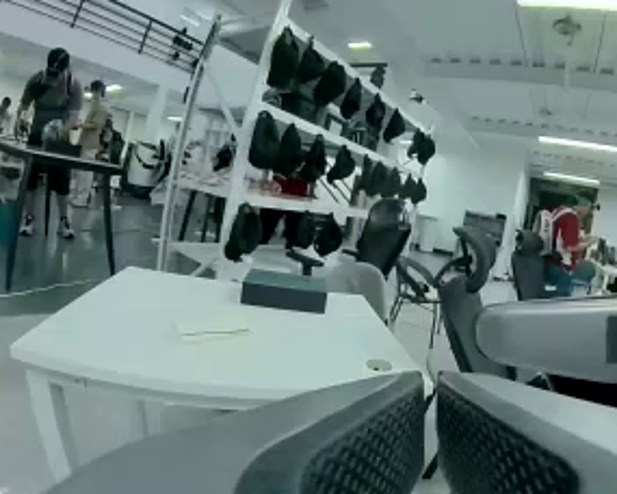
Assess if the spot at pixel (434, 5) is at a larger distance from the camera than the spot at pixel (195, 11). Reply YES or NO.
=> NO
Next, the distance between the spot at pixel (557, 163) and the spot at pixel (169, 102). Report lengths in feet. Just the number.
=> 25.1
How far does the camera sit from the spot at pixel (544, 40), in feet? Just the number.
=> 6.7
How far into the scene is the spot at pixel (141, 70), counting from the camera, in feet? Just the number.
=> 20.0
Estimate the camera's range to the spot at pixel (557, 163). Report lengths in feet. Just the number.
=> 13.0
Check whether the distance from the camera to the spot at pixel (553, 152) is below 6 ft. Reply YES or NO.
=> NO
